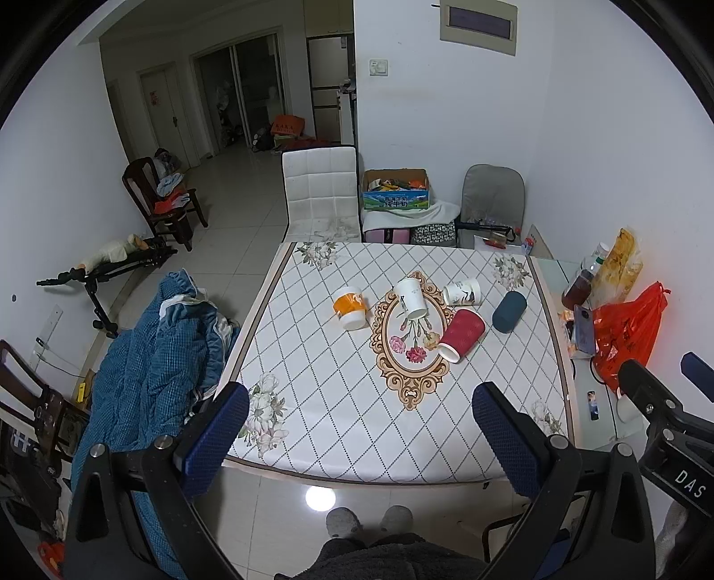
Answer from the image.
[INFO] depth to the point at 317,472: 479 millimeters
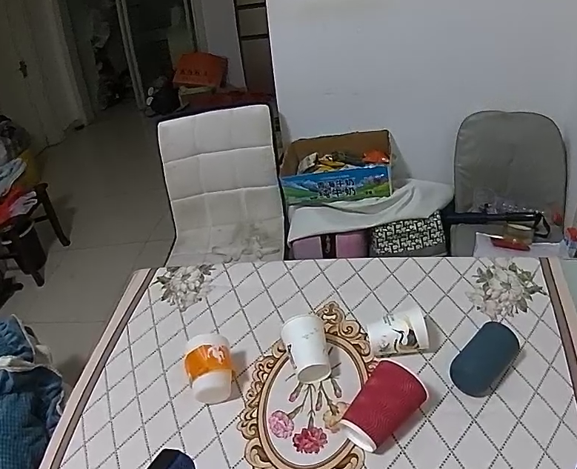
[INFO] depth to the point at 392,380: 581 millimeters
